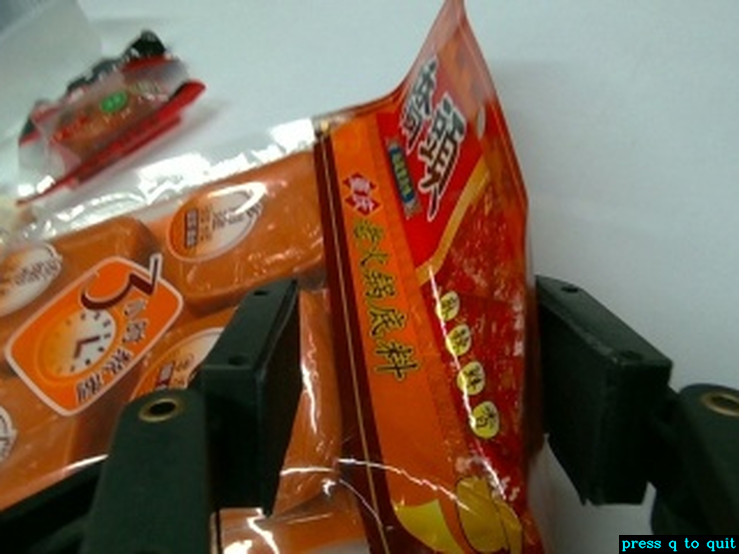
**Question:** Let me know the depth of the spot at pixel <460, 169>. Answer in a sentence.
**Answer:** The depth is 0.133 m.

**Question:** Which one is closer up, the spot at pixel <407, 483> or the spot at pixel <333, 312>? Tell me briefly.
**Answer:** Closer: the spot at pixel <407, 483>

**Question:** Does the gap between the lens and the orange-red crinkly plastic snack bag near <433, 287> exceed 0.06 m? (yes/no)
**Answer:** yes

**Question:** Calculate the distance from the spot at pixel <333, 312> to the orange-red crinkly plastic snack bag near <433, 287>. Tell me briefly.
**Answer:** Straight line: 0.029 m.

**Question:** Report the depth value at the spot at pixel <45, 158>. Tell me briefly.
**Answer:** Around 0.285 m.

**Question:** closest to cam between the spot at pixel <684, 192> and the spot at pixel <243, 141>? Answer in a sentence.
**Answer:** It's the spot at pixel <684, 192>.

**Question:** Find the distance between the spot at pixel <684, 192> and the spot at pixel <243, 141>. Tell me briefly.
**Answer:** Just about 0.190 m.

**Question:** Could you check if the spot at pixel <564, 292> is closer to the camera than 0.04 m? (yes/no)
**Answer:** no

